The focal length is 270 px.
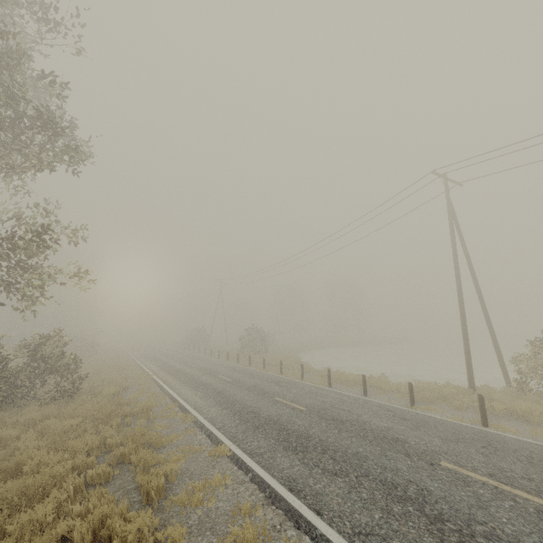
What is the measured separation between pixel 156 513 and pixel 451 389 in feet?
42.0

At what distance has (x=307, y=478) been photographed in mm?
6137

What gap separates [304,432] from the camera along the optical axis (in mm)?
8578

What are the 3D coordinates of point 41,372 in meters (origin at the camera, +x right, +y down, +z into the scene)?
(-11.07, 4.85, 13.10)

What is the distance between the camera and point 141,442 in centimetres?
792

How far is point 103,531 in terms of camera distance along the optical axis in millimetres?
4652

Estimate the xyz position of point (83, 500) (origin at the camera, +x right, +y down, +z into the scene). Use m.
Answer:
(-4.13, 5.03, 5.97)

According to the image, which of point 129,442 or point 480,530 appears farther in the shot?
point 129,442

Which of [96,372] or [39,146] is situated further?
[96,372]

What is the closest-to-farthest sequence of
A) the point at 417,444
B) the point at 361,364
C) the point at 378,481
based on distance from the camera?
the point at 378,481 < the point at 417,444 < the point at 361,364

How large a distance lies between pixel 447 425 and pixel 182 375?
1622cm

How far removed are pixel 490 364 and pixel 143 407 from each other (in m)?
30.0

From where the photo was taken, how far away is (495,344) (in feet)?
50.3

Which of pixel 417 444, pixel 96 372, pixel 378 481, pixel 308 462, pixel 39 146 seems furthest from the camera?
pixel 96 372

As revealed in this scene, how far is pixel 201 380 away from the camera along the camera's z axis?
56.9 feet

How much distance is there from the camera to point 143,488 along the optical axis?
18.9ft

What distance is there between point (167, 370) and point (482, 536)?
71.2ft

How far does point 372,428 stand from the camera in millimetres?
8750

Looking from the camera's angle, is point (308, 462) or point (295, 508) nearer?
point (295, 508)

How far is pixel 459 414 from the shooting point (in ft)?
35.0
